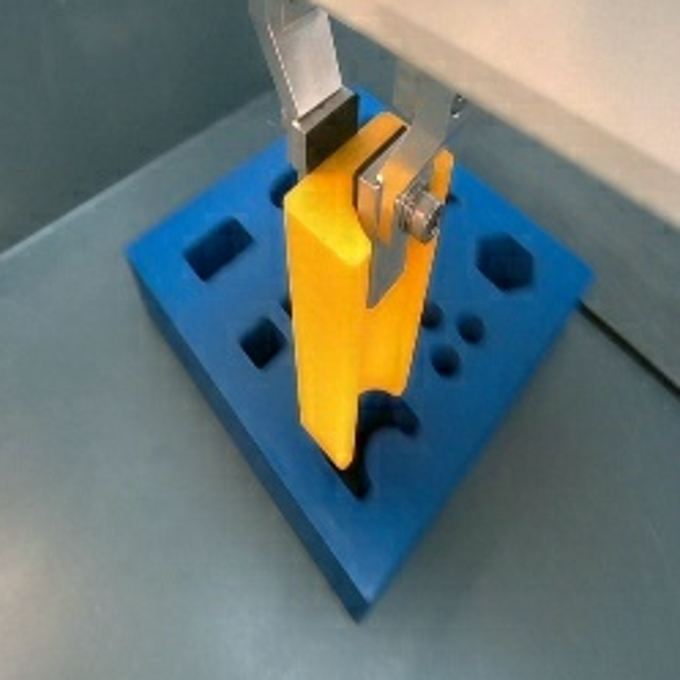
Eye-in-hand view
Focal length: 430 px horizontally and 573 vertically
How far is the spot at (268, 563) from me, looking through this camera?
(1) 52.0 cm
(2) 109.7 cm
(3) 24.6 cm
3
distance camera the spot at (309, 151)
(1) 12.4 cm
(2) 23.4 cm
1
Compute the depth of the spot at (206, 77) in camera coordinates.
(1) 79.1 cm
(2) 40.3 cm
2
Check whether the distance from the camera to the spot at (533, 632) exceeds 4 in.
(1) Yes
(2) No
1
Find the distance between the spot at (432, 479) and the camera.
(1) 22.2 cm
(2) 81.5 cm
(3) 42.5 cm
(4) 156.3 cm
1
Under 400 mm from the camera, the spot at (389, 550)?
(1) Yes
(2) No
1
